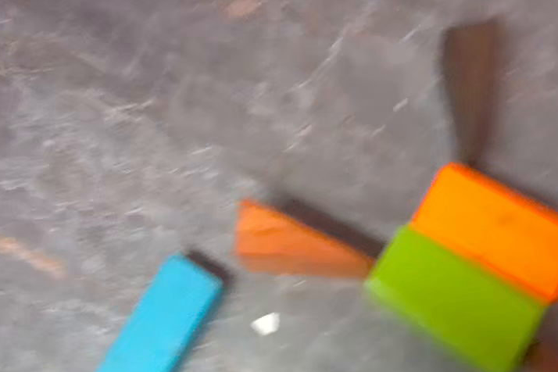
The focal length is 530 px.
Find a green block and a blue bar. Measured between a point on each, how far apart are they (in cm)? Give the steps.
Green block: pixel (429, 284), depth ≈ 20.8 cm
Blue bar: pixel (142, 359), depth ≈ 23.3 cm
Offset in the image plane ≈ 12.4 cm
Depth offset = 23.3 - 20.8 = 2.5 cm
Total distance = √(offset in the image plane² + depth offset²) = √(12.4² + 2.5²) = 12.6 cm
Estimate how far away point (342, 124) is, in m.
0.267
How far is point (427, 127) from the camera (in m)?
0.258
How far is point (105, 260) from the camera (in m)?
0.268
